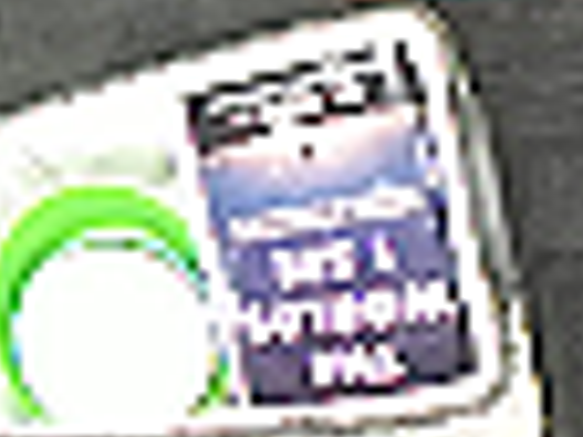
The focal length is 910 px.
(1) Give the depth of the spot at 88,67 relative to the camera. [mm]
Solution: 947 millimeters
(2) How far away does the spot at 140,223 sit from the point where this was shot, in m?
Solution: 0.743 meters
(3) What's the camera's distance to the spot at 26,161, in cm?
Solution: 76.2 centimeters
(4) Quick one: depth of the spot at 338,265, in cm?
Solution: 64.3 centimeters
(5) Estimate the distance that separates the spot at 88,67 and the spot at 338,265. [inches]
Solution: 17.1 inches
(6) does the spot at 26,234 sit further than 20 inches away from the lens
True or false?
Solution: true
